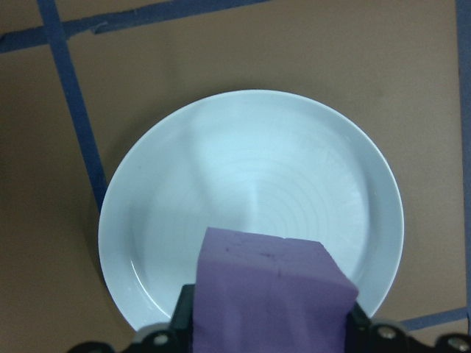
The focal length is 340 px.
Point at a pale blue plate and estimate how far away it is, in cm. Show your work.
Position in the image: (250, 209)
Opposite edges: (100, 215), (400, 197)
Apparent size = √((400 − 100)² + (215 − 197)²) = 301 px
Real size ≈ 19.3 cm
Depth = focal length × real size / apparent size = 340 × 19.3 / 301 = 21.8 cm
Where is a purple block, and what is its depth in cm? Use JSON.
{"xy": [268, 293], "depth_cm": 12.7}
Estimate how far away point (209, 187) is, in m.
0.22
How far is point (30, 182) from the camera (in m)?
0.21
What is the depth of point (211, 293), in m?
0.13
